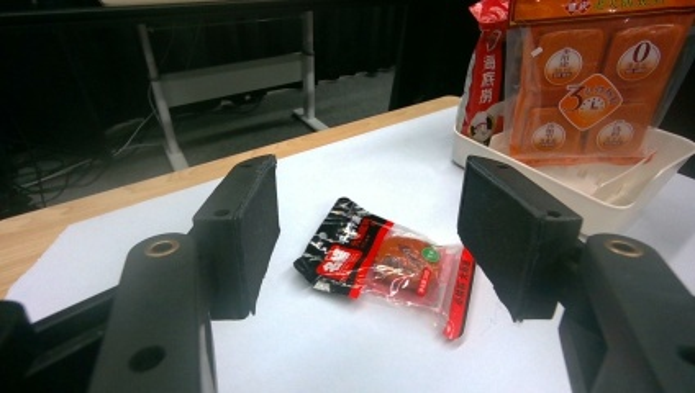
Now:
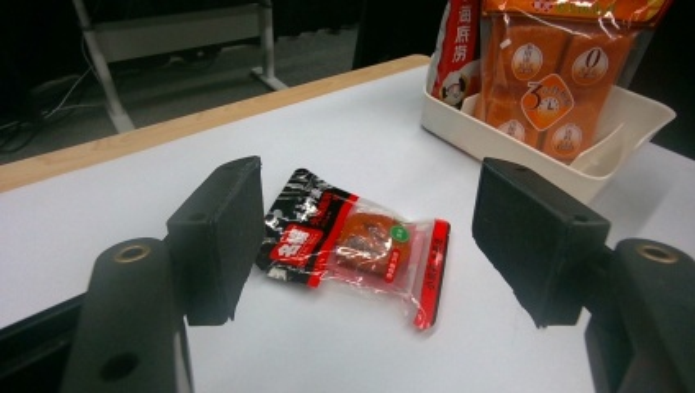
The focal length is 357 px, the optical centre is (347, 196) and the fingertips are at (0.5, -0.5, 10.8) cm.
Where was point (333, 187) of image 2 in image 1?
[371, 214]
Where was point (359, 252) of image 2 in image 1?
[394, 270]
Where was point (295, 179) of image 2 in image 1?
[338, 207]
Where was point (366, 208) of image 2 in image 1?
[401, 233]
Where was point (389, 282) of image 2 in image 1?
[421, 297]
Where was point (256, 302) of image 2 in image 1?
[303, 310]
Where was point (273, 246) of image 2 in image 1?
[319, 263]
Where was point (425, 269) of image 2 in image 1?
[454, 287]
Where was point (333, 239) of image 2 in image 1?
[371, 258]
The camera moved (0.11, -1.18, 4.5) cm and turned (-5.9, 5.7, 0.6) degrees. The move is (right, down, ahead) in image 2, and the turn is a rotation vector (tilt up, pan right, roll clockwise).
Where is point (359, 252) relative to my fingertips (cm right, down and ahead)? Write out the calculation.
Match in image 1: (394, 270)
Lens distortion: small
Without the rotation = (394, 270) rotated by (5.9, -5.7, -0.6) degrees = (358, 232)
Shift in y = 232 − 252 = -20 px
Pixels from centre = 232 − 196 = 36 px
Depth = (focal length × move down − pixels from centre × move ahead) ÷ shift = (357 × (-1.18) − 36 × 4.5) ÷ (-20) = (-421.26 − 162) ÷ (-20) = -583.26 ÷ (-20) = 29.2 cm
Right of the camera = (x − centre x) × depth ÷ focal length = (359 − 347) × 29.2 ÷ 357 = 1.0 cm
Down from the camera = (y − centre y) × depth ÷ focal length = (252 − 196) × 29.2 ÷ 357 = 4.6 cm
Offset = (right, down, depth) − fingertips = (1.0, 4.6, 29.2) − (0.5, -0.5, 10.8) = (0.5, 5.1, 18.4) cm
If I closed now, would that point be between the fingertips? no
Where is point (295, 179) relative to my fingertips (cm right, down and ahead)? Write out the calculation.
Match in image 1: (338, 207)
Lens distortion: small, but the parallax is too slight for a reliable depth
Depth ≈ 33.9 cm
Right of the camera = (x − centre x) × depth ÷ focal length = (295 − 347) × 33.9 ÷ 357 = -4.9 cm
Down from the camera = (y − centre y) × depth ÷ focal length = (179 − 196) × 33.9 ÷ 357 = -1.6 cm
Offset = (right, down, depth) − fingertips = (-4.9, -1.6, 33.9) − (0.5, -0.5, 10.8) = (-5.4, -1.1, 23.1) cm
If I closed now, would that point be between the fingertips? no
